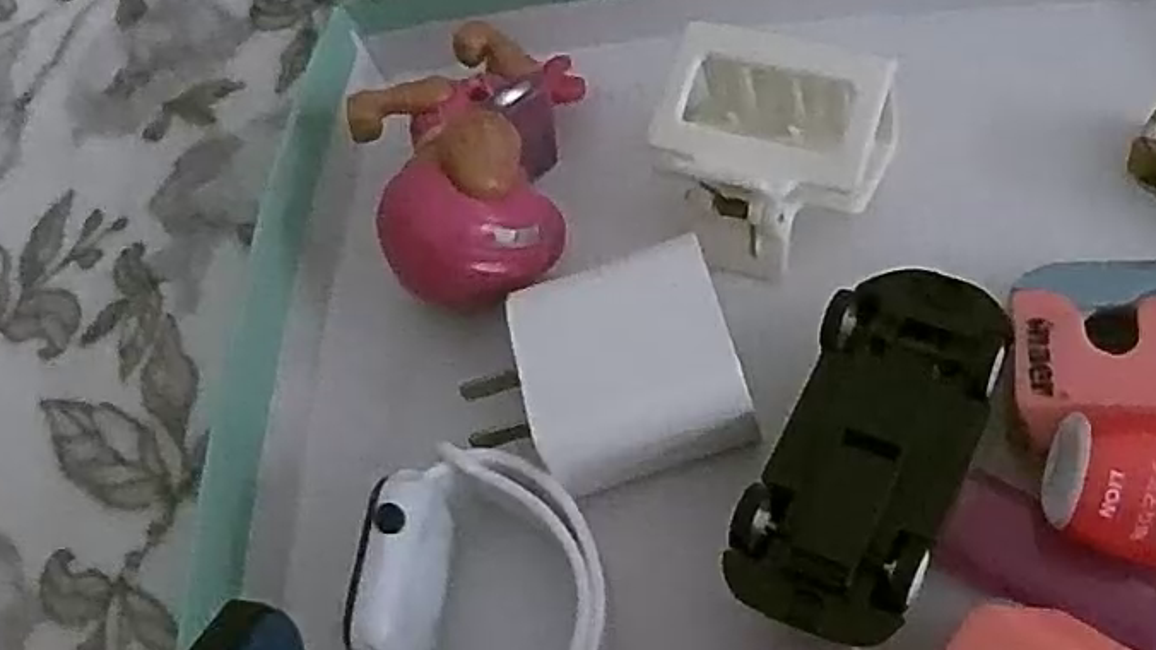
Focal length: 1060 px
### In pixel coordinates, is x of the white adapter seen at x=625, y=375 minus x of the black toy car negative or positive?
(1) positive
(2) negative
2

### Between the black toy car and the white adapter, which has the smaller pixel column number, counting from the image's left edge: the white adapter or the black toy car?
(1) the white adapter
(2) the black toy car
1

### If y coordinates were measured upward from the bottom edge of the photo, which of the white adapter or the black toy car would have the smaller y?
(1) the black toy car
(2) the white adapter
1

